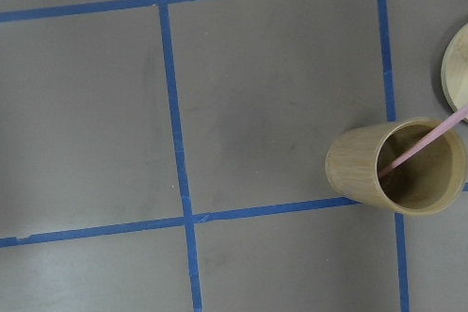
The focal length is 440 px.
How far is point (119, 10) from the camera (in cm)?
46.3
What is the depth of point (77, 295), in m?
0.489
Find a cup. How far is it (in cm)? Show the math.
Location: (420, 188)
Opposite edges: (325, 166), (466, 166)
Apparent size = 466 - 325 = 141 px
Real size ≈ 14.0 cm
Depth = focal length × real size / apparent size = 440 × 14.0 / 141 = 43.7 cm
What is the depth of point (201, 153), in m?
0.479
